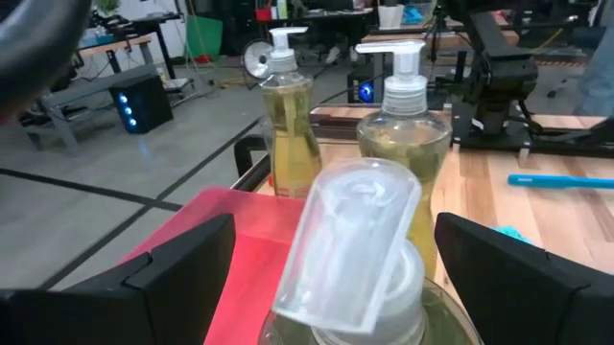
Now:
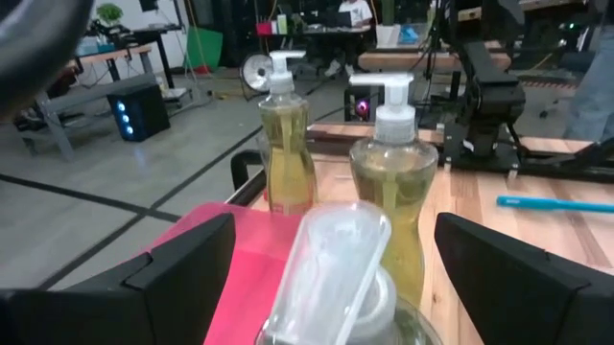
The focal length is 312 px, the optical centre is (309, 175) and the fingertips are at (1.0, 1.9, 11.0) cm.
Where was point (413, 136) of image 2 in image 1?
[424, 108]
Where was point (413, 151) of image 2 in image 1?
[425, 124]
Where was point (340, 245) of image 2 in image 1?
[360, 207]
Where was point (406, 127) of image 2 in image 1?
[417, 98]
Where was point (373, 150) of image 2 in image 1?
[382, 124]
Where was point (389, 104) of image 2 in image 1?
[398, 74]
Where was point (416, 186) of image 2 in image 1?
[428, 161]
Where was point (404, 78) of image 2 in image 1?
[415, 43]
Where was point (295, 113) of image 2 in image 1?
[299, 92]
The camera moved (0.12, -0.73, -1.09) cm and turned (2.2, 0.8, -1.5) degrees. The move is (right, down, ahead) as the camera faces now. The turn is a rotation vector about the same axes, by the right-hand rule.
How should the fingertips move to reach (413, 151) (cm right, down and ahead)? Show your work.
Same point in image 1: (425, 124)
Lens distortion: small
With the camera's turn undone = (425, 124) rotated by (-2.2, -0.8, 1.5) degrees = (421, 139)
Disparity in y = 139 - 151 = -12 px
Pixels from centre = 139 - 175 = -36 px
Depth = (focal length * move down - pixels from centre * move ahead) / disparity = (312 * (-0.73) - (-36) * (-1.09)) / (-12) = (-227.76 - 39.24) / (-12) = -267 / (-12) = 22.2 cm
Right of the camera = (x - centre x) * depth / focal length = (413 - 309) * 22.2 / 312 = 7.4 cm
Down from the camera = (y - centre y) * depth / focal length = (151 - 175) * 22.2 / 312 = -1.7 cm
Offset = (right, down, depth) - fingertips = (7.4, -1.7, 22.2) - (1.0, 1.9, 11.0) = (6.4, -3.6, 11.2) cm
Between the fingers? no
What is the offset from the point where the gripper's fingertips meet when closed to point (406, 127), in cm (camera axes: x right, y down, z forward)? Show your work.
Same point in image 1: (417, 98)
Lens distortion: small, but the point shifts too little to triangulate reliably
Depth: about 20.9 cm
Right of the camera = (x - centre x) * depth / focal length = (406 - 309) * 20.9 / 312 = 6.5 cm
Down from the camera = (y - centre y) * depth / focal length = (127 - 175) * 20.9 / 312 = -3.2 cm
Offset = (right, down, depth) - fingertips = (6.5, -3.2, 20.9) - (1.0, 1.9, 11.0) = (5.5, -5.1, 9.9) cm
Between the fingers? no
